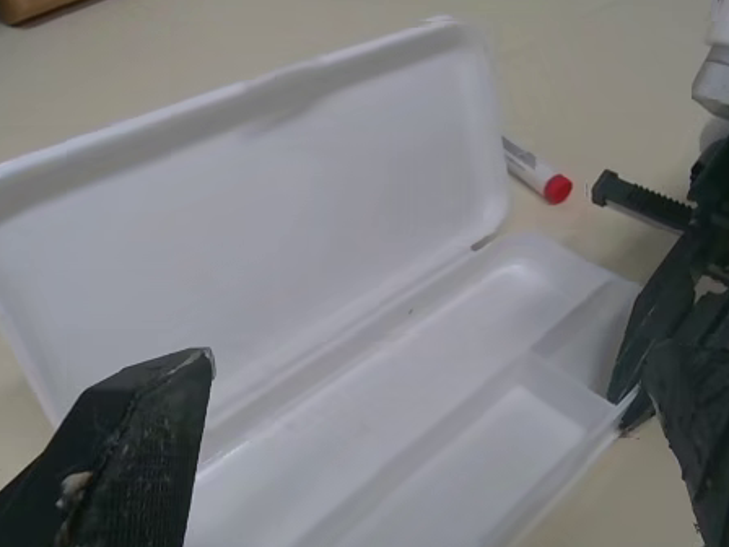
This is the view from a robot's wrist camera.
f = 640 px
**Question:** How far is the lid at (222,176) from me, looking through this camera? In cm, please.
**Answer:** 21.2 centimetres

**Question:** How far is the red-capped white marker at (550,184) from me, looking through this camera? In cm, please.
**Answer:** 32.3 centimetres

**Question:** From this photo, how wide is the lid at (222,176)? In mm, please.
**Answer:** 100 millimetres

